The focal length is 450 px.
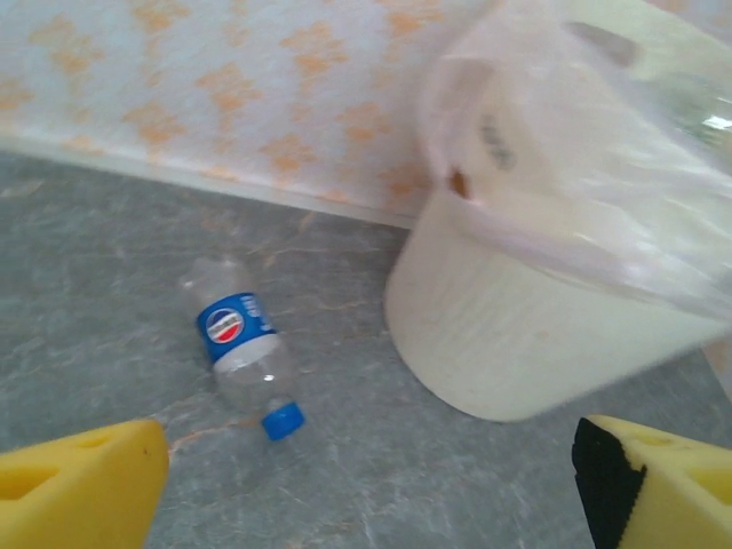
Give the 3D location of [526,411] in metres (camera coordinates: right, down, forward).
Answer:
(0.154, 0.125, 0.414)

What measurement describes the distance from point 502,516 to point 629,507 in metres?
0.362

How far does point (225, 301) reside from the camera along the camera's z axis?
1.159 ft

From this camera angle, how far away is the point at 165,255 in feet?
1.399

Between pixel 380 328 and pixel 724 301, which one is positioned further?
pixel 380 328

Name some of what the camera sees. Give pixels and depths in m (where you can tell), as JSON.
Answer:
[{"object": "clear bottle", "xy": [241, 349]}, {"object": "bin", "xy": [514, 343], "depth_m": 0.330}]

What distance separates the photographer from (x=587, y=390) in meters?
0.378

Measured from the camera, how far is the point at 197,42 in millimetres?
409

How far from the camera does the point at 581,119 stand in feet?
0.698

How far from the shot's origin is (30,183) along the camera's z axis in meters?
0.425

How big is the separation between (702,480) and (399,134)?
1.544ft

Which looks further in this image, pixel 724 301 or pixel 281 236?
pixel 281 236

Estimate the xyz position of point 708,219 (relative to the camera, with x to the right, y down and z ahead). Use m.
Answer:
(0.160, -0.026, 0.205)

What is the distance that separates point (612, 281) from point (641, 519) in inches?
7.29

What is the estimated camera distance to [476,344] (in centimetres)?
35.5

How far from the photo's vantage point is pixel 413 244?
414 millimetres

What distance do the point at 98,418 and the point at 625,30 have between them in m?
0.518

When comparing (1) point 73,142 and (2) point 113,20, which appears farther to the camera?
(1) point 73,142
